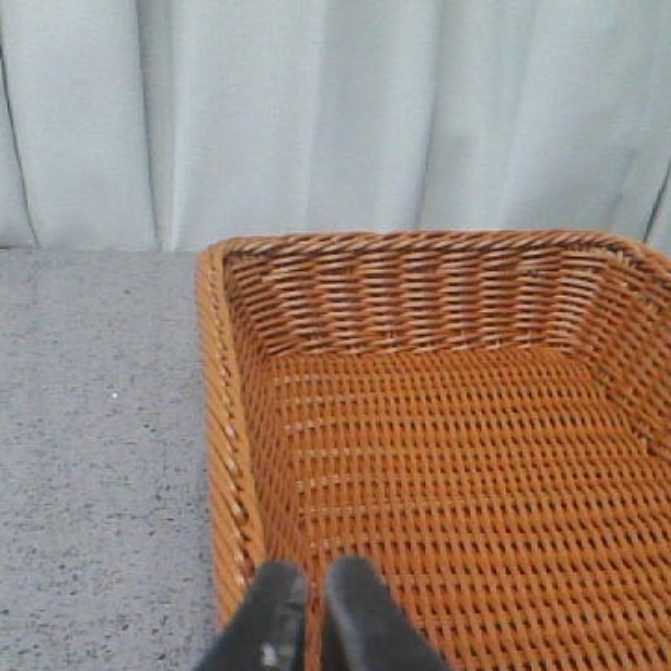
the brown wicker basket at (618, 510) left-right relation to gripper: right
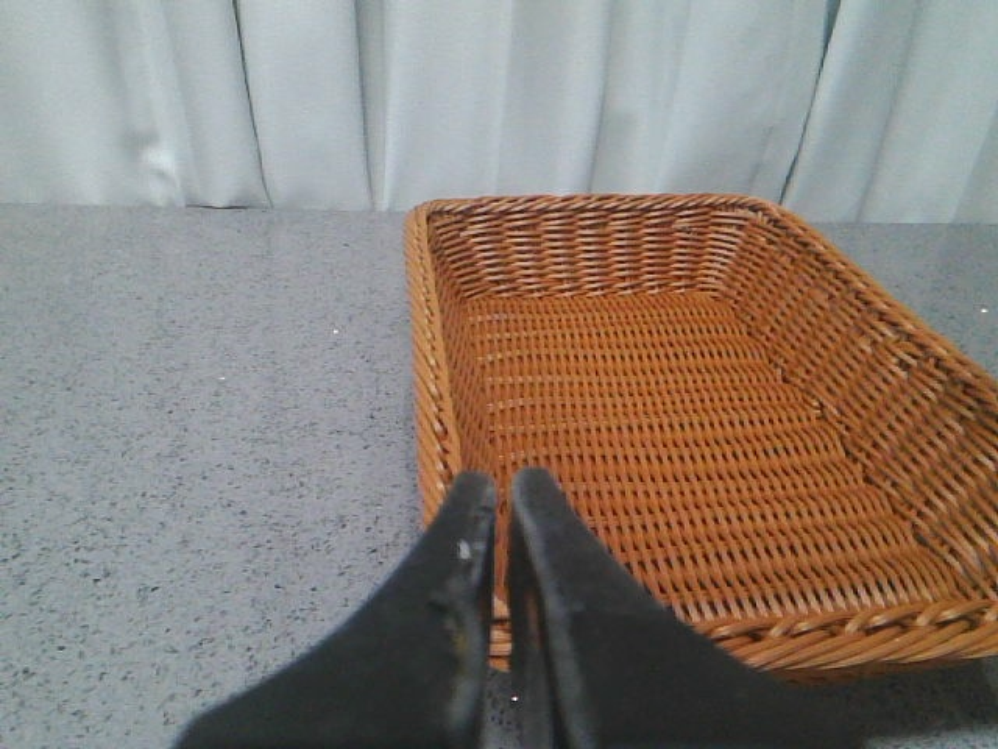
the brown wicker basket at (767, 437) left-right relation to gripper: right
